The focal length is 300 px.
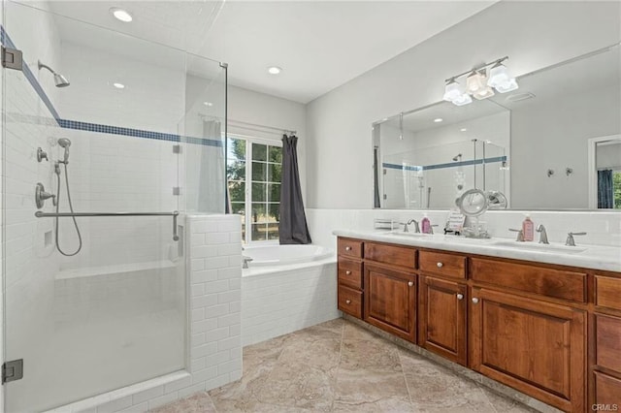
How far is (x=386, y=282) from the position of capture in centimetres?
231

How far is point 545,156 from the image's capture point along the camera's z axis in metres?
1.95

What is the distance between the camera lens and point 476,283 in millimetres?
1739

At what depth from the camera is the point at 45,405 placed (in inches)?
56.0

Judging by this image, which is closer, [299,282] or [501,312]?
[501,312]

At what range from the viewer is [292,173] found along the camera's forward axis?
12.9ft

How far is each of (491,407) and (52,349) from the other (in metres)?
2.37

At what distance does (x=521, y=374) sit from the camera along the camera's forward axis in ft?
5.05

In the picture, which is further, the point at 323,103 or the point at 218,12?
the point at 323,103

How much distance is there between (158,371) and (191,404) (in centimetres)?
27

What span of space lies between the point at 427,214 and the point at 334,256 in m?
1.05

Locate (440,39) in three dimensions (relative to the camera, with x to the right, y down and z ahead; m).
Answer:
(1.11, -1.43, 2.52)

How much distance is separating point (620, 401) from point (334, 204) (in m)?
2.79

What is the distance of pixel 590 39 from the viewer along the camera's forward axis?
1.77m

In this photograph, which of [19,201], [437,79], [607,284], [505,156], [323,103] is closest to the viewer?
[607,284]

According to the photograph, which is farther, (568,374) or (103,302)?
(103,302)

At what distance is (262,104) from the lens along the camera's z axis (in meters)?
3.79

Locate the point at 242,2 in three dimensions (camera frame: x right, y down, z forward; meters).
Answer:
(-0.50, -1.48, 2.14)

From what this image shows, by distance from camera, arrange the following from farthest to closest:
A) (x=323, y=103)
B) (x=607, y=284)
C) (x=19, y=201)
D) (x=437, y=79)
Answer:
(x=323, y=103)
(x=437, y=79)
(x=19, y=201)
(x=607, y=284)

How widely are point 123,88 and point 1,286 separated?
5.62 feet

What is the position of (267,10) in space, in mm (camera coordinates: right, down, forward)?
(-323, -1472, 2215)

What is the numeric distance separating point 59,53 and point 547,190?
11.5ft

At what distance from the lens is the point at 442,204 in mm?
2549
